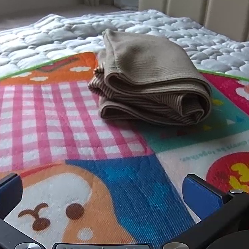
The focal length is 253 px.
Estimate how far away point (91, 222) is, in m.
0.21
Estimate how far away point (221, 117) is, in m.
0.35
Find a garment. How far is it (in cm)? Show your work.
Location: (151, 82)
Edges: (94, 72), (210, 87)
Span in the image = √((210 − 94)² + (87 − 72)²) = 117 px
Physical span ≈ 16.0 cm
Distance from the camera = focal length × physical span / span in the image = 253 × 16.0 / 117 = 34.6 cm
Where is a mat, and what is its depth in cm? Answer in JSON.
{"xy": [46, 115], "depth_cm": 33.6}
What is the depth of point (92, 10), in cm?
153.7
